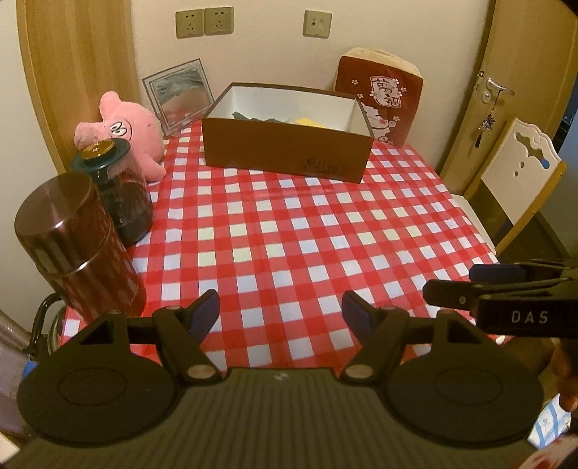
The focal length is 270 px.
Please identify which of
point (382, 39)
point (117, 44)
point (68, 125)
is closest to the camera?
point (68, 125)

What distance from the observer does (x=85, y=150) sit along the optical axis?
0.32 m

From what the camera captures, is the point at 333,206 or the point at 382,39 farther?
the point at 382,39

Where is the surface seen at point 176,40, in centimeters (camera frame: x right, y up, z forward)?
(-31.7, 57.2, 62.0)

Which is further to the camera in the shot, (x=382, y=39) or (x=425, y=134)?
(x=425, y=134)

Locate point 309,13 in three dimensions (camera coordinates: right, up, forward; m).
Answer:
(0.088, 0.662, 0.625)

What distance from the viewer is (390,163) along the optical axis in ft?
2.11

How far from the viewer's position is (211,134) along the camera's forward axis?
1.692 ft

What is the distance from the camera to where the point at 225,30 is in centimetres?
63.3

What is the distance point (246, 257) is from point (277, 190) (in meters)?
0.17

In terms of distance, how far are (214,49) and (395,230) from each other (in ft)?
2.37

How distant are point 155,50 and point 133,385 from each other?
2.930 ft

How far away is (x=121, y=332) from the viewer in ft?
0.24

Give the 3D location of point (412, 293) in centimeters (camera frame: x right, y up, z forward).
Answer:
(20.9, -10.2, 38.7)

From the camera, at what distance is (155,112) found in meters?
0.59

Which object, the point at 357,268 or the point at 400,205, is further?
the point at 400,205

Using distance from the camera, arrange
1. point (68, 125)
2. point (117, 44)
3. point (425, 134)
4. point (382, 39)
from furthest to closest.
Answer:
point (425, 134) > point (382, 39) > point (117, 44) > point (68, 125)

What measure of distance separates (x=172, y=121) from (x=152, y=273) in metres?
0.45

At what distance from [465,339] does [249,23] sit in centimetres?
87.5

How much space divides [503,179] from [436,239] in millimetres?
855

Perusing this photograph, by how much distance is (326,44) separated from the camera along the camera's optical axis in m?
0.71

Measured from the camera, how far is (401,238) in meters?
0.47

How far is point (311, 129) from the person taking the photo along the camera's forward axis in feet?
1.60
